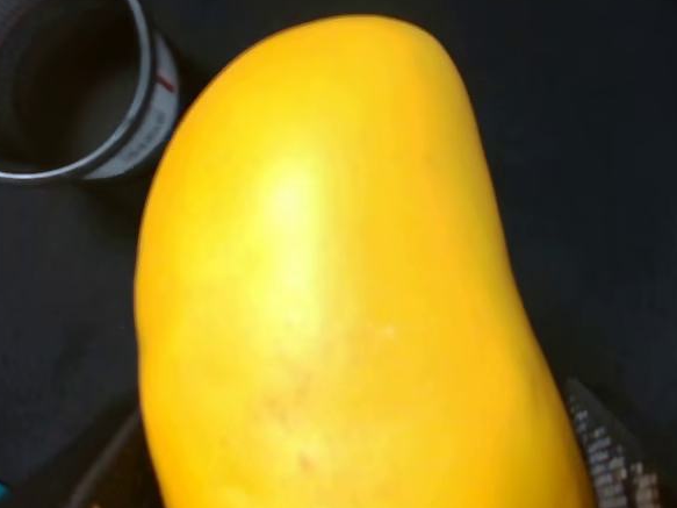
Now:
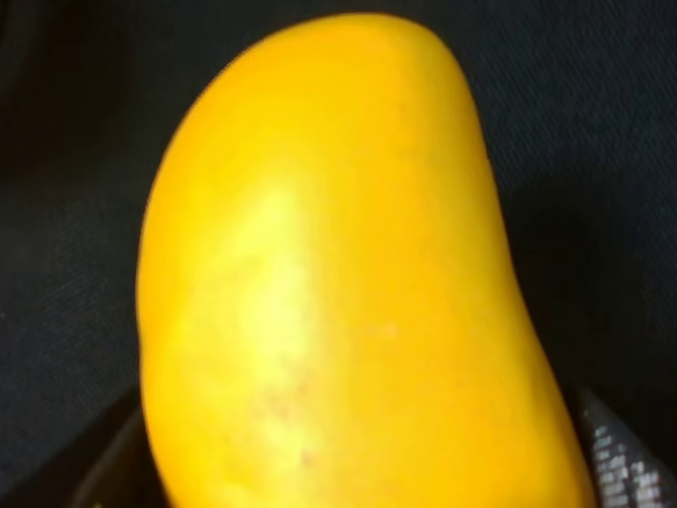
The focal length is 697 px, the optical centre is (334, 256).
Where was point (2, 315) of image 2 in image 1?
[119, 325]
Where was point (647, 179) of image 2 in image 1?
[552, 352]
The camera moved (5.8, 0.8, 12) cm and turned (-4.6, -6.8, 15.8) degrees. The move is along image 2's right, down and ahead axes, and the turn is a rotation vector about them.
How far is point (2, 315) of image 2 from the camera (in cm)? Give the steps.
In image 1: (119, 325)
Lens distortion: small
With the camera's turn undone = (119, 325) rotated by (4.6, 6.8, -15.8) degrees = (225, 311)
Parallax in x = 225 - 2 = 223 px
Pixels from centre = 225 - 334 = -109 px
Depth = (focal length * move right - pixels from centre * move ahead) / parallax = (697 * 5.8 - (-109) * 12) / 223 = (4042.6 - (-1308)) / 223 = 5350.6 / 223 = 24.0 cm
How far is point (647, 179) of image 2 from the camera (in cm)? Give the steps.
In image 1: (552, 352)
Lens distortion: small
With the camera's turn undone = (552, 352) rotated by (4.6, 6.8, -15.8) degrees = (656, 222)
Parallax in y = 222 - 179 = 43 px
Pixels from centre = 222 - 256 = -34 px
Depth = (focal length * move down - pixels from centre * move ahead) / parallax = (697 * 0.8 - (-34) * 12) / 43 = (557.6 - (-408)) / 43 = 965.6 / 43 = 22.5 cm
